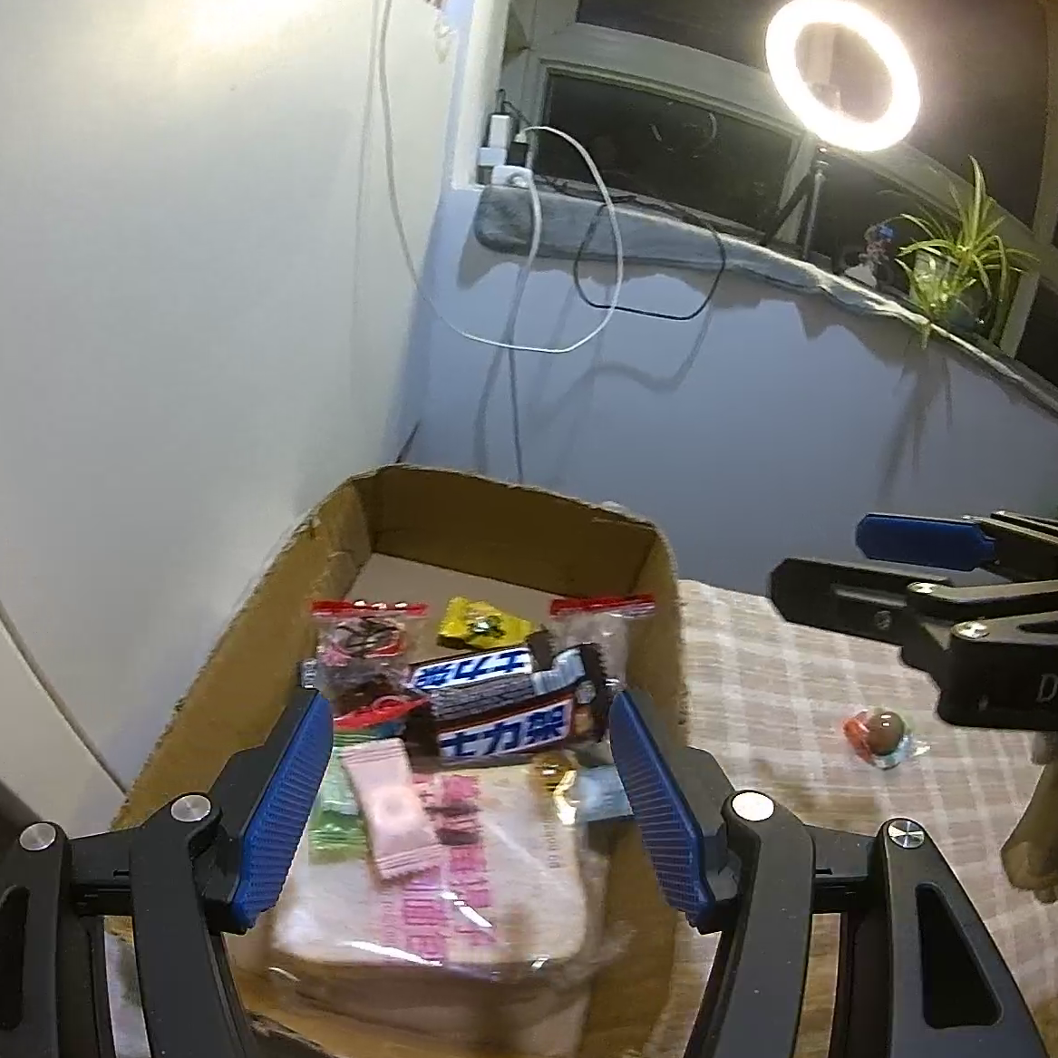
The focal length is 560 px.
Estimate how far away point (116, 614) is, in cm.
19.4
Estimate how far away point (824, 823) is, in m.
0.214
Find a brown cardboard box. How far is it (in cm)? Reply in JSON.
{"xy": [399, 529], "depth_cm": 31.8}
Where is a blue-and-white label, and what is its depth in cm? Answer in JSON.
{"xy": [539, 726], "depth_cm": 20.5}
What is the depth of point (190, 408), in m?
0.223
